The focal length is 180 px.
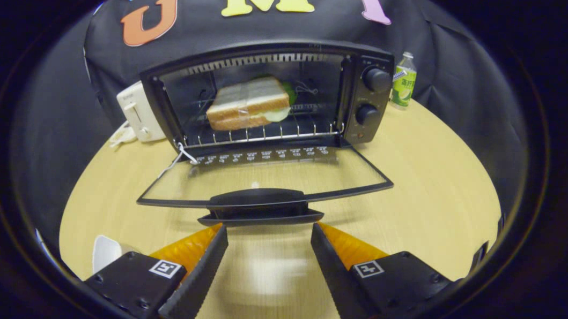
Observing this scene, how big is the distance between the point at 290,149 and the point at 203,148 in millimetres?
138

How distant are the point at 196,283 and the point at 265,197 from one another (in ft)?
0.303

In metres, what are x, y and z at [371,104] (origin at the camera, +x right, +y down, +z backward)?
(0.123, -0.088, -0.212)

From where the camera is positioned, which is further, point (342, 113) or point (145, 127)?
point (145, 127)

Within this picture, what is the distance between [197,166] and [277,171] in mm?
128

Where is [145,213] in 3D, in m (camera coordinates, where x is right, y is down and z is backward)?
(-0.202, 0.092, -0.187)

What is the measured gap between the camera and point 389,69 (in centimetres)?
16.7

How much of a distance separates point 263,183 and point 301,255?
118mm

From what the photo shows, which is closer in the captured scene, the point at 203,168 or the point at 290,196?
the point at 290,196

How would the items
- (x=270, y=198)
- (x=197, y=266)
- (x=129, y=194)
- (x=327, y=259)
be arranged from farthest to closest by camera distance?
(x=129, y=194) → (x=270, y=198) → (x=327, y=259) → (x=197, y=266)

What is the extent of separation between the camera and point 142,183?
23.0cm

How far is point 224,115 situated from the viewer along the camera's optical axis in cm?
19.4

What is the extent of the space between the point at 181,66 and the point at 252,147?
0.573ft

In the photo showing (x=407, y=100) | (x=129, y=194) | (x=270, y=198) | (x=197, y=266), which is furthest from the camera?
(x=407, y=100)

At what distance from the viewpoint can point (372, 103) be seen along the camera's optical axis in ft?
0.690

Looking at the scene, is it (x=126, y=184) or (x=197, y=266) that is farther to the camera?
(x=126, y=184)

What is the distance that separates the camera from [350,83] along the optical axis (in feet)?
0.625

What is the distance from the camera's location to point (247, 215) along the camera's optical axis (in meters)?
0.141

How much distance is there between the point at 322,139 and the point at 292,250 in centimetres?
19.1

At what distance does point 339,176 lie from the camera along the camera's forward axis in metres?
0.240

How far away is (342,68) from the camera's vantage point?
17.5 cm

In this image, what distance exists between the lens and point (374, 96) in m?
0.201

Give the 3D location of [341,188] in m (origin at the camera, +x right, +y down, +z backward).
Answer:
(0.077, 0.044, -0.224)
